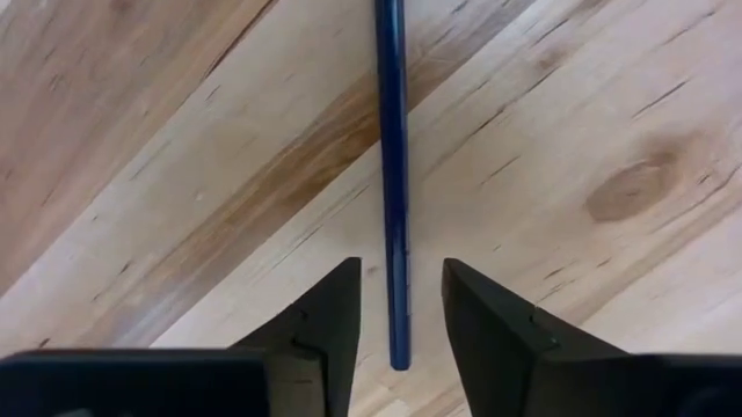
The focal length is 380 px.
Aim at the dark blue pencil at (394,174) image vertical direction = Up.
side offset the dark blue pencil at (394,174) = Left: 0.4 centimeters.
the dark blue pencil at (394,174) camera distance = 10.9 centimeters.
